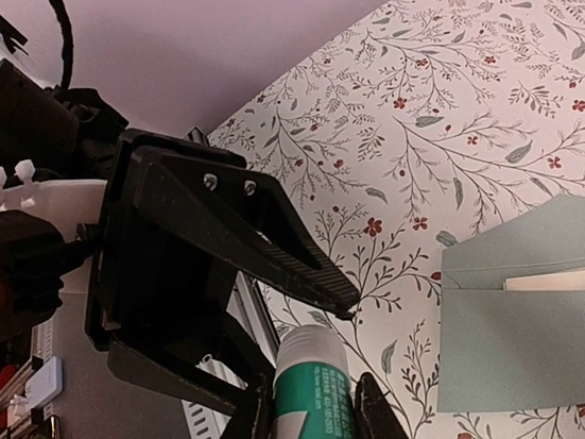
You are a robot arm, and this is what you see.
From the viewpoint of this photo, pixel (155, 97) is 57.6 cm away.
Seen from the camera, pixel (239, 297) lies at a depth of 38.6 cm.
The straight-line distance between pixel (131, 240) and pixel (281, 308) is 24.2 cm.
